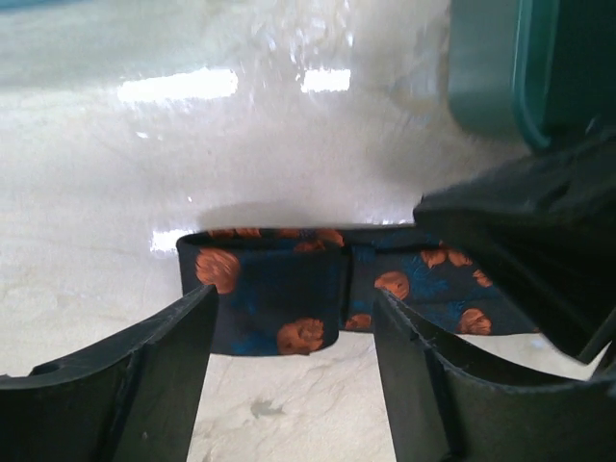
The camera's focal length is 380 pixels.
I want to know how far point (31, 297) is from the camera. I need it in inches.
8.8 inches
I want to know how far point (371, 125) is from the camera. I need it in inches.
8.0 inches
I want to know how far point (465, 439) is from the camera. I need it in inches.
2.4 inches
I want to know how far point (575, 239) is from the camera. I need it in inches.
3.8 inches
